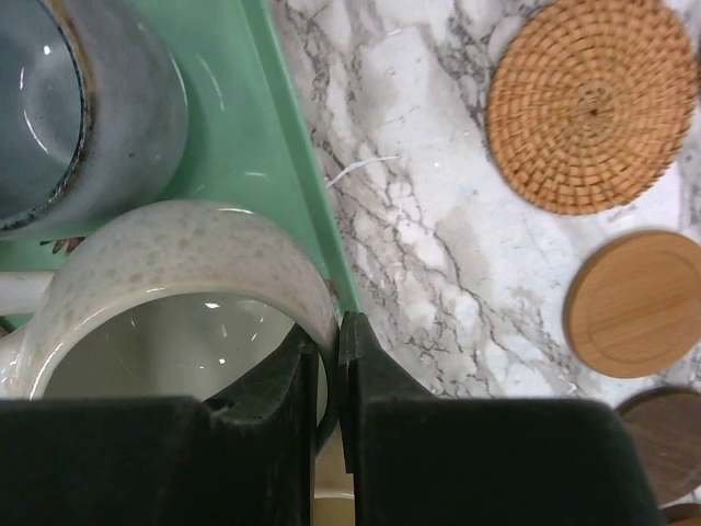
**Give me the range from the camera to the woven coaster at pixel x=592, y=104. Use mm.**
Somewhere near 212 millimeters.

**I need to know which of the tray at pixel x=250, y=132 and the cream cup at pixel x=165, y=264 is farther from the camera.**
The tray is farther.

**Calculate the distance from the woven coaster at pixel x=592, y=104 to the tray at pixel x=250, y=132. Use mm.**
Estimated: 168 millimeters.

**For this image, is pixel x=325, y=367 less than 280 millimeters away from the camera? (Y/N)**
Y.

**From where this photo was taken, how far away is pixel x=337, y=75 (mm)?**
Estimated at 204 millimeters.

**Need the farther of pixel x=202, y=489 and pixel x=93, y=252 from the camera.**
Pixel x=93, y=252 is further.

